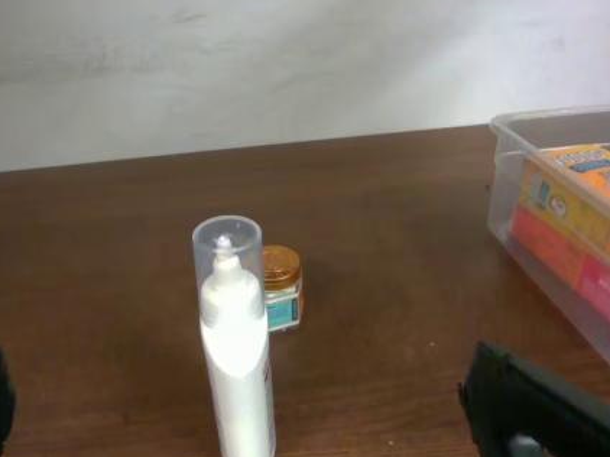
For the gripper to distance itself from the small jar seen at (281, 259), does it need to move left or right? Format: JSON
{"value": "left"}
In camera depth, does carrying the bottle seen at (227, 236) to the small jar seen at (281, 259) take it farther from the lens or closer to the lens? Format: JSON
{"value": "farther"}
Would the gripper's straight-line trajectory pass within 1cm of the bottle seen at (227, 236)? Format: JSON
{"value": false}
